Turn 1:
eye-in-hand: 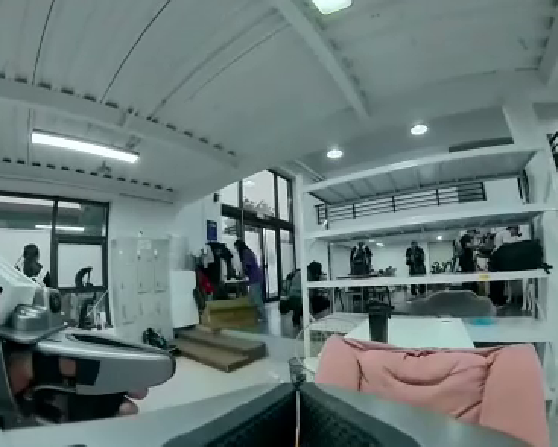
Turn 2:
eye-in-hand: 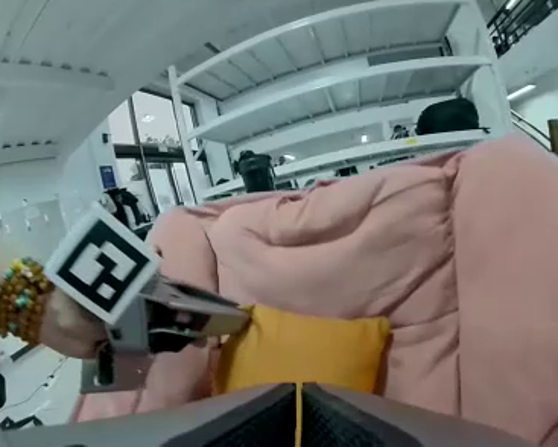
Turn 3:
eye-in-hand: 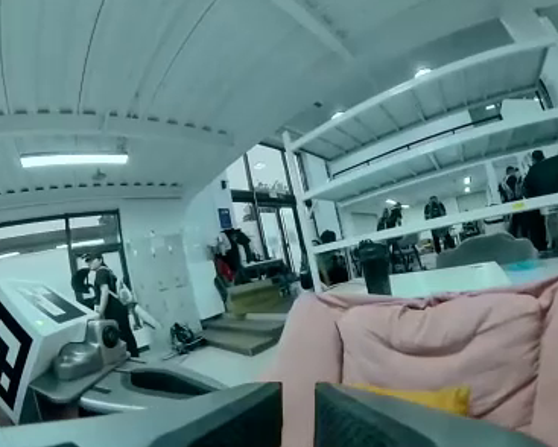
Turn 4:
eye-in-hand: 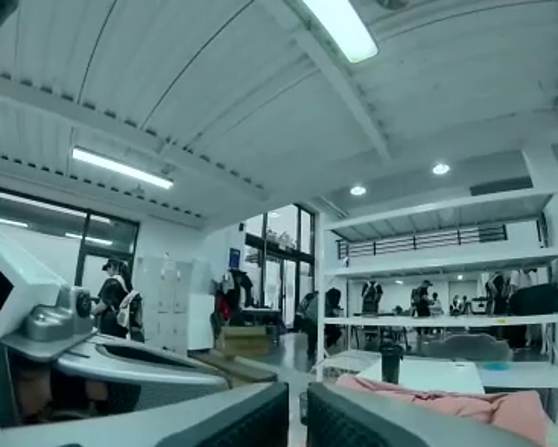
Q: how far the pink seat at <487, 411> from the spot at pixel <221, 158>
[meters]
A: 3.30 m
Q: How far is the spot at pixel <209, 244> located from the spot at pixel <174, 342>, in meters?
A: 2.28 m
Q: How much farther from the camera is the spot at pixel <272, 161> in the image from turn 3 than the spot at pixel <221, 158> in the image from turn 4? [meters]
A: 4.29 m
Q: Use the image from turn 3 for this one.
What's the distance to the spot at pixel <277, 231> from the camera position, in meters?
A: 6.69 m
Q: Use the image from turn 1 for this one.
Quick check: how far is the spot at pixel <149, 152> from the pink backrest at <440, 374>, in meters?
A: 3.94 m
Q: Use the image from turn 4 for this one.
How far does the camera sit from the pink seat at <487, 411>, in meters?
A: 0.34 m
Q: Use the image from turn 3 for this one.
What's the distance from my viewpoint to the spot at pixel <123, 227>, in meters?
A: 3.96 m
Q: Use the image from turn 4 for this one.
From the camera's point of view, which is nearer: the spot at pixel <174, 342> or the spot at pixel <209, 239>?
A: the spot at pixel <174, 342>
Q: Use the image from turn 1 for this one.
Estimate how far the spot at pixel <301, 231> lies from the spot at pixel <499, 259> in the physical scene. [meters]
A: 1.58 m
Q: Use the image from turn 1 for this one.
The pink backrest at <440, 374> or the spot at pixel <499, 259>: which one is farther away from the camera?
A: the spot at pixel <499, 259>
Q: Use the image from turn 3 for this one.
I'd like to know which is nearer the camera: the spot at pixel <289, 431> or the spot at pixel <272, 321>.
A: the spot at pixel <289, 431>
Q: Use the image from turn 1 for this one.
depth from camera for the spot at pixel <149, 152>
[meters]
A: 3.25 m
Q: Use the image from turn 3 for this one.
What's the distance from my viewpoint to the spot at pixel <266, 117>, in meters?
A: 2.96 m
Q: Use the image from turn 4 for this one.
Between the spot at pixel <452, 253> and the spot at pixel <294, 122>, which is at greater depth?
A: the spot at pixel <452, 253>
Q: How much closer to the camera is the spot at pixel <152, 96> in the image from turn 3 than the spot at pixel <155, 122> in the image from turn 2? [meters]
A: 3.57 m
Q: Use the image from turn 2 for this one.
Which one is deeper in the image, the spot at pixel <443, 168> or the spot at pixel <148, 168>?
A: the spot at pixel <148, 168>
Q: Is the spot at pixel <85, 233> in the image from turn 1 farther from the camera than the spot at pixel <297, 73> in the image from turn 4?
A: yep
